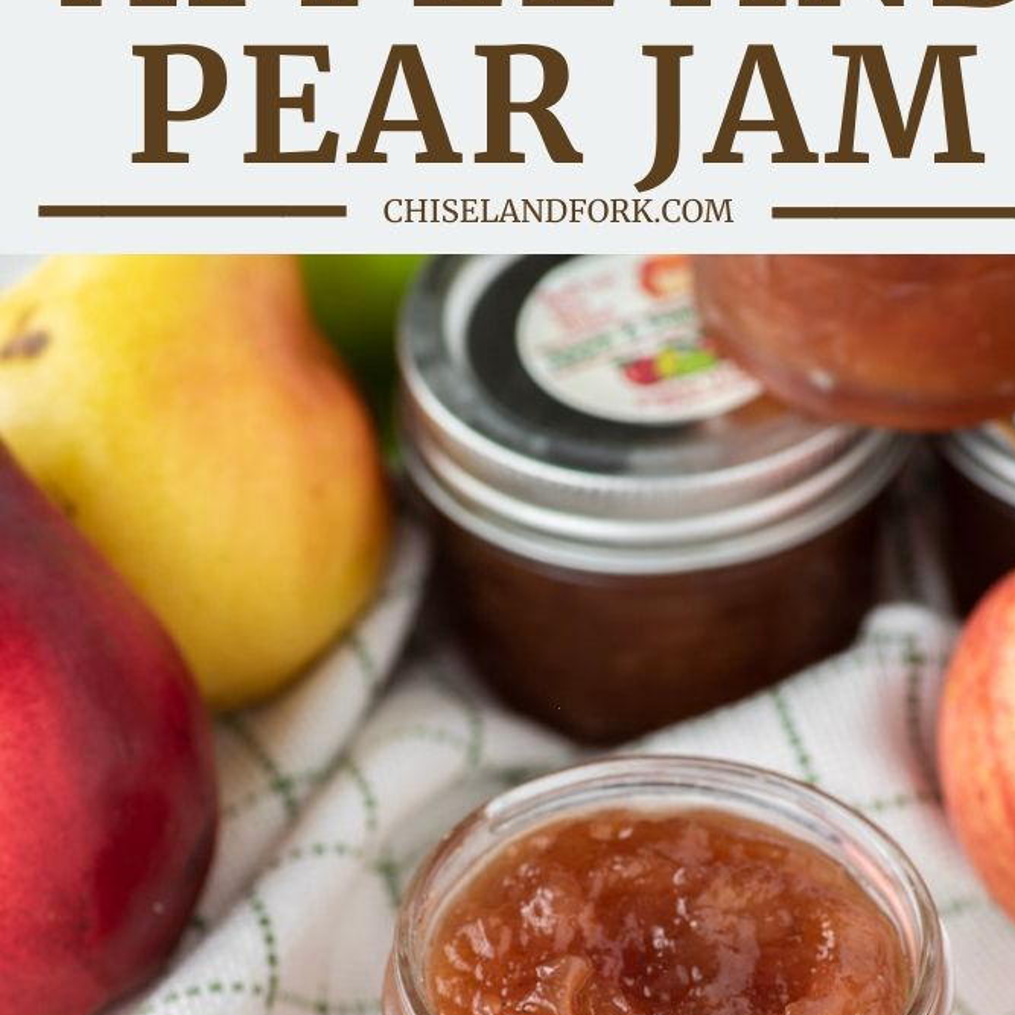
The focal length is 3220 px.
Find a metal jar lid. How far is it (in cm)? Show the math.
Position in the image: (610, 422)
Opposite edges: (399, 346), (862, 507)
Size in the image = √((862 - 399)² + (507 - 346)²) = 490 px
Real size ≈ 7.2 cm
Depth = focal length · real size / size in the image = 3220 · 7.2 / 490 = 47.3 cm
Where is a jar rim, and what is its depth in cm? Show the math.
Position in the image: (709, 793)
Opposite edges: (404, 904), (947, 970)
Size in the image = √((947 - 404)² + (970 - 904)²) = 547 px
Real size ≈ 6.6 cm
Depth = focal length · real size / size in the image = 3220 · 6.6 / 547 = 38.9 cm
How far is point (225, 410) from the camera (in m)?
0.453
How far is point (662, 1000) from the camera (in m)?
0.374
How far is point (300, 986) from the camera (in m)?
0.436
